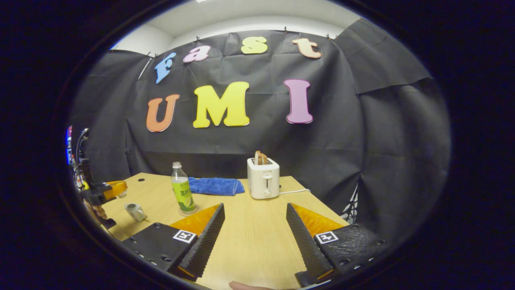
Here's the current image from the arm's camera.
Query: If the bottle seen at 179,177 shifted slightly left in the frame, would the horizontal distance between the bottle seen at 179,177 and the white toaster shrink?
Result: no
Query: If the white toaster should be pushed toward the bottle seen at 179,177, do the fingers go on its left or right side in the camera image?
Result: right
